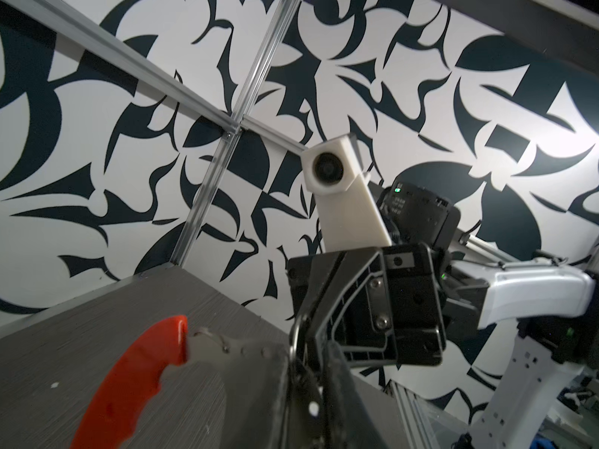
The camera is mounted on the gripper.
depth at the point at (90, 94) ... 365 mm.
estimated depth of the point at (67, 185) ... 399 mm.
the point at (362, 140) depth from viewpoint ... 700 mm.
3D distance between the point at (346, 235) and the point at (67, 185) ... 456 mm.
the point at (346, 235) distance from lens ... 189 mm.
